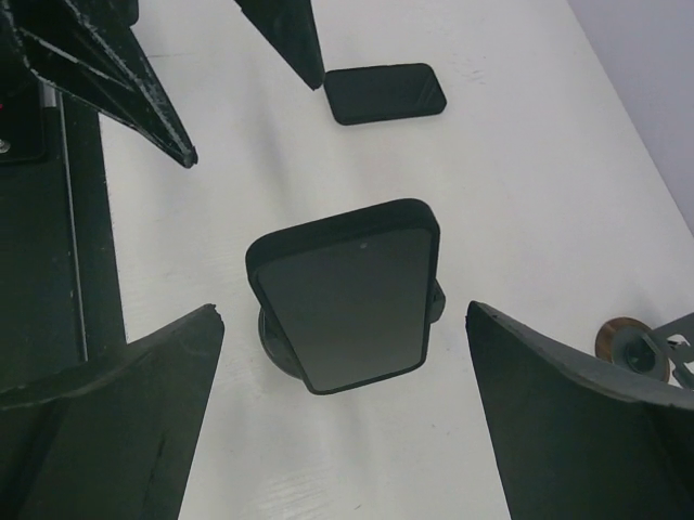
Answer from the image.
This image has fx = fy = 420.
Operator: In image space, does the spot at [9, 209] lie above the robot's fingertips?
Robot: Yes.
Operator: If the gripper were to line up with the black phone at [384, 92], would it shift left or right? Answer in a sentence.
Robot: In the photo, the black phone at [384, 92] is found to the right of the gripper.
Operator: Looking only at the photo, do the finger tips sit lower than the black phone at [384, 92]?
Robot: Yes.
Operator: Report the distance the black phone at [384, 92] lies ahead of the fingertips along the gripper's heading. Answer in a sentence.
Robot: The gripper's remaining advance to be level with the black phone at [384, 92] is 0.416 m.
